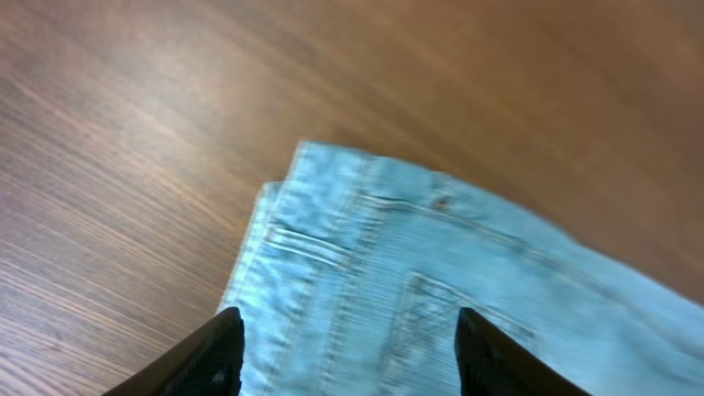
Prompt: Determine the left-right offset of the denim shorts near (382, 246) from the fingertips.
Options: 22 mm to the left | 22 mm to the right
Response: 22 mm to the right

Prompt: Give the along-axis distance from the fingertip plane to the denim shorts near (382, 246).
Options: 71 mm | 35 mm | 144 mm
Response: 144 mm

